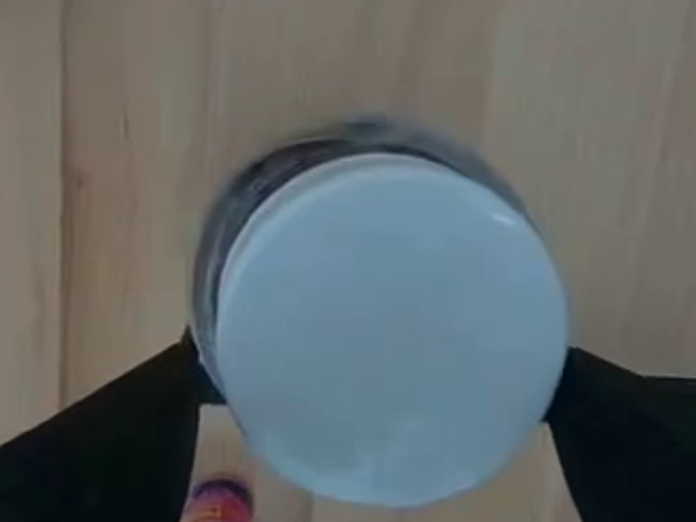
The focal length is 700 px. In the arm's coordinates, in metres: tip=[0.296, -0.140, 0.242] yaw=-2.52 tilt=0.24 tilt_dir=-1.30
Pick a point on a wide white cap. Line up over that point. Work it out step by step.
Wide white cap: pixel (381, 321)
Spot straight below the gripper: (387, 385)
Error right in the image ≈ -0.003 m
Error up in the image ≈ 0.013 m
Image right, in the arm's axes = (cos(yaw), sin(yaw)) = (cos(-2.52), sin(-2.52)) = (-0.813, -0.582)
Image up, in the arm's axes = (-sin(yaw), cos(yaw)) = (0.582, -0.813)
Move = error right · image right + error up · image up = -0.003 · (-0.813, -0.582) + 0.013 · (0.582, -0.813) = (0.010, -0.009) m
Target = tip + move = (0.296, -0.140) + (0.010, -0.009) = (0.306, -0.149) m
Distance to move = √(0.010² + (-0.009)²) = 0.013 m
Lined up to begin with (within 0.02 m)? 0.013 < 0.02, so yes
